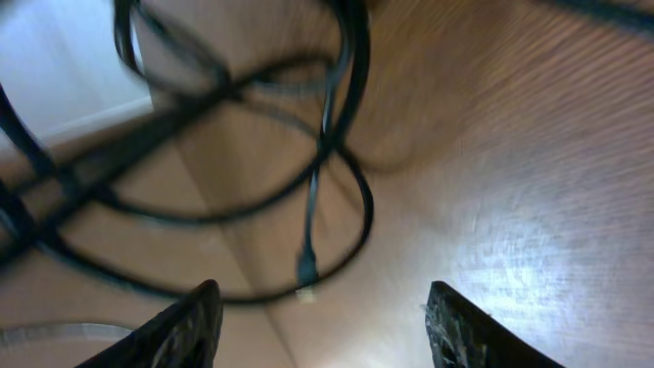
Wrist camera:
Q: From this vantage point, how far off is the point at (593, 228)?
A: About 11.1 centimeters
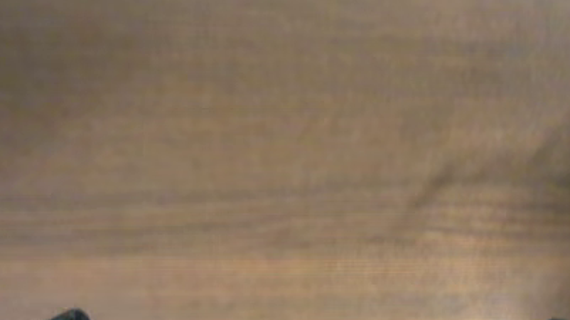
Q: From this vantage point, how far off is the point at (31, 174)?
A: About 34.7 centimeters
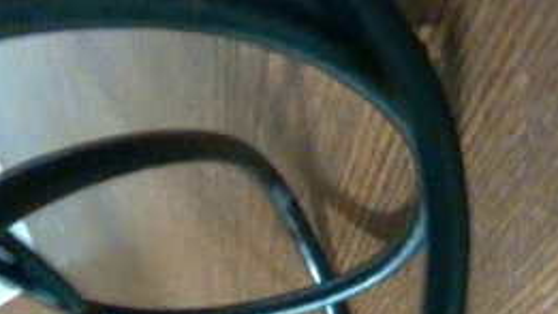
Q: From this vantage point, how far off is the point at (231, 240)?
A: About 24.2 centimeters
